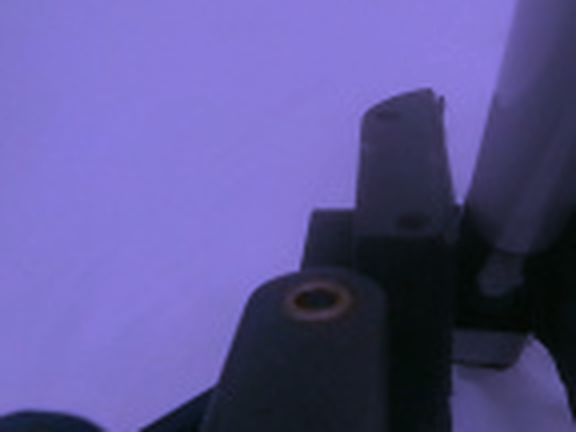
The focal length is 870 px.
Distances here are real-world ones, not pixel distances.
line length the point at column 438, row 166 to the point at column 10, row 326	12 cm
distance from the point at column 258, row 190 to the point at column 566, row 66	10 cm
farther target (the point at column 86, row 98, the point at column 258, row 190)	the point at column 86, row 98
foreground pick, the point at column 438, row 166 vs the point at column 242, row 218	the point at column 438, row 166
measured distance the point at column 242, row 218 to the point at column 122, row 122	4 cm
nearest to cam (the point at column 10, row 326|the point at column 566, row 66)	the point at column 566, row 66
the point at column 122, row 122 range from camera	18 cm
